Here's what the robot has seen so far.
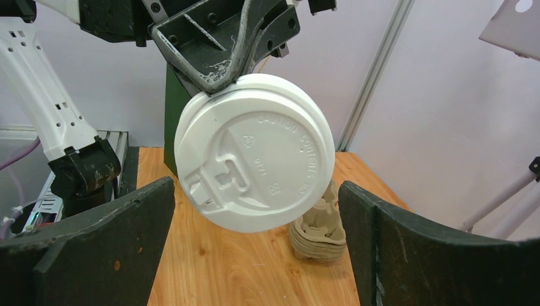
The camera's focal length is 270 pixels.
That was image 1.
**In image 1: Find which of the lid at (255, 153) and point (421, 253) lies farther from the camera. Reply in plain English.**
Depth comparison of the lid at (255, 153) and point (421, 253): the farther is the lid at (255, 153).

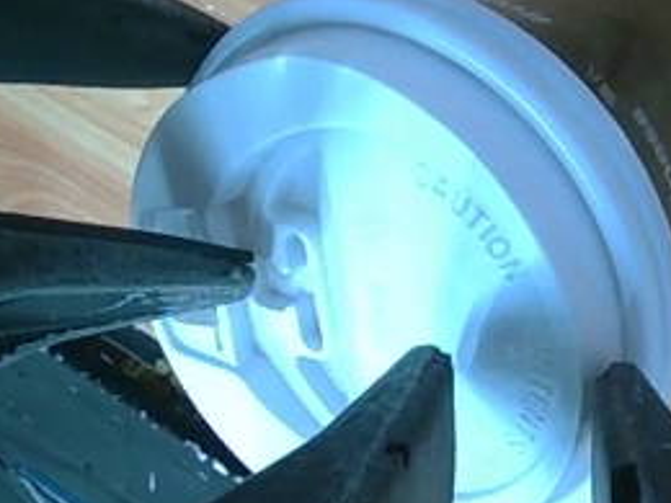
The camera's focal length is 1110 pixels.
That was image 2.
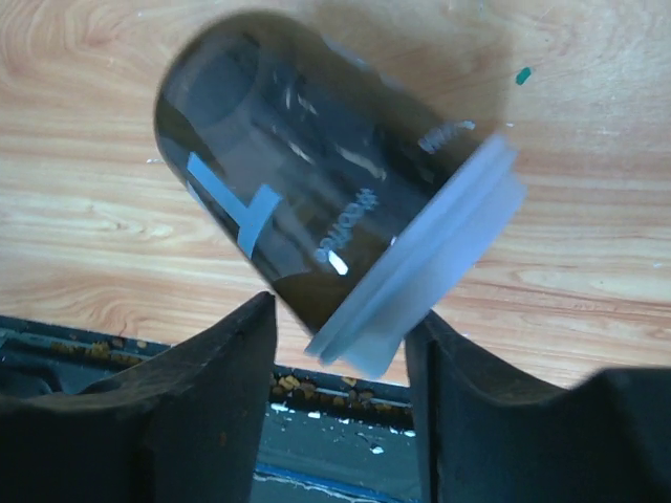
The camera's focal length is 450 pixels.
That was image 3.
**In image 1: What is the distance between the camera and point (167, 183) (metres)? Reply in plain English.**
Looking through the camera, point (167, 183) is about 0.138 m away.

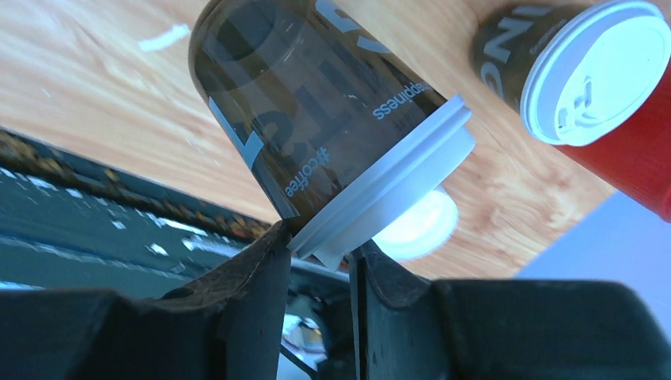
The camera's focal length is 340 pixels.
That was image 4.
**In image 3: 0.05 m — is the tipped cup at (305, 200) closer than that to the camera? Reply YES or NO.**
NO

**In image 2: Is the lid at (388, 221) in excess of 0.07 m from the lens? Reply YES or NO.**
YES

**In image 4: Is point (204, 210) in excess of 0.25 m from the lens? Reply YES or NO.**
YES

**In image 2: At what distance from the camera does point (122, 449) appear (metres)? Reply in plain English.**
The picture puts point (122, 449) at a depth of 0.407 m.

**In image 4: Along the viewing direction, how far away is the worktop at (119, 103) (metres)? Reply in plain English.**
The distance from the camera to the worktop at (119, 103) comes out to 0.237 m.

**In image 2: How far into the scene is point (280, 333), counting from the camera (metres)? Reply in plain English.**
Point (280, 333) lies at roughly 0.171 m from the camera.

